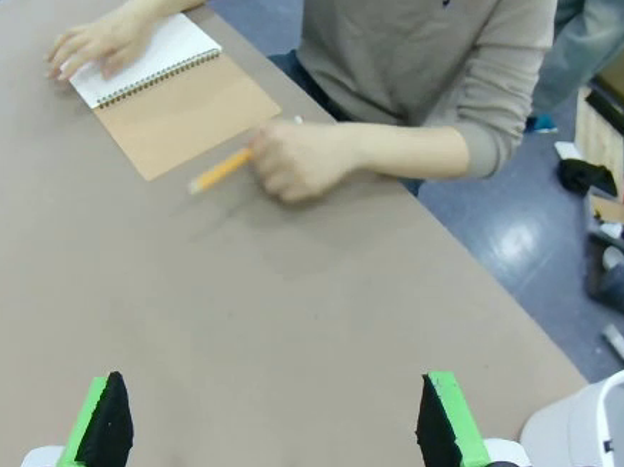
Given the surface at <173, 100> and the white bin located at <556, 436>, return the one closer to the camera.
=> The white bin located at <556, 436> is nearer.
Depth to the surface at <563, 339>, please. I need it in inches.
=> 63.9 in.
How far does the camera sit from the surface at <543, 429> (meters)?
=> Somewhere near 0.461 m.
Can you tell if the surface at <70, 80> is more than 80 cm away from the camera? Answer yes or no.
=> No
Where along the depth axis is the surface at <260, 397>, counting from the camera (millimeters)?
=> Looks like 479 mm.
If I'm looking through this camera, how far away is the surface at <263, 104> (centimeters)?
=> Depth: 67.0 cm.
